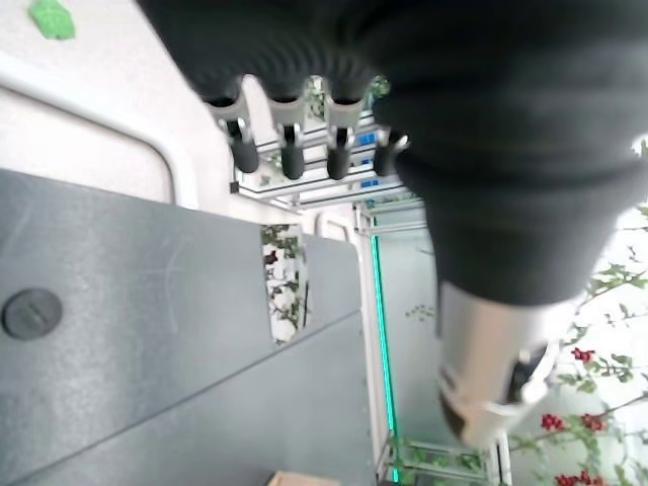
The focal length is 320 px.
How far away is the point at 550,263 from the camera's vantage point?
2.39 inches

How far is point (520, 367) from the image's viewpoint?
0.074 meters

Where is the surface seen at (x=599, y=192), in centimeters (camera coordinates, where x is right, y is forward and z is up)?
(4.5, 5.4, 1.1)

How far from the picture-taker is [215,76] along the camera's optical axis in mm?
90

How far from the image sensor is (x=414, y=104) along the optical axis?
0.200 feet

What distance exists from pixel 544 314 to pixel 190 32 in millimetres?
101

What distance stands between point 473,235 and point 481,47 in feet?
0.104

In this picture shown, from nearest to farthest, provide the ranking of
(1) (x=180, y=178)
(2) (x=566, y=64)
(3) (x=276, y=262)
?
(2) (x=566, y=64) → (3) (x=276, y=262) → (1) (x=180, y=178)

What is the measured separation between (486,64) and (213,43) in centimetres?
6.3

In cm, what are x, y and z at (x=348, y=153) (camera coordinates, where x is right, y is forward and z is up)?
(0.9, 16.4, 5.6)

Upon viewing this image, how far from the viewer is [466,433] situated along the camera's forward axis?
94 millimetres

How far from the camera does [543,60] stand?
46 millimetres

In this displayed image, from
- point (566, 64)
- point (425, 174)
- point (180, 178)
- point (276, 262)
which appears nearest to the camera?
point (566, 64)

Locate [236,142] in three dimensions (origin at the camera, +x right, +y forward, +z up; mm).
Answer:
(-43, 146, 54)

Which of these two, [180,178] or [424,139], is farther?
[180,178]

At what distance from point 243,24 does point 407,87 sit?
0.040 meters

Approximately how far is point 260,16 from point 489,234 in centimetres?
6.6

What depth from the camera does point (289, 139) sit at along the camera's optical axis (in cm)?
15.6

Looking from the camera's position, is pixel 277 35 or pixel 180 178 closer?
pixel 277 35

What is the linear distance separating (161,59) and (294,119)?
34.40 inches

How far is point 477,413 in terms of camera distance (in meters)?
0.085

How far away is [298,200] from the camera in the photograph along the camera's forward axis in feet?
4.251

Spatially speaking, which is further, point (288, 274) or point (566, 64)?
point (288, 274)
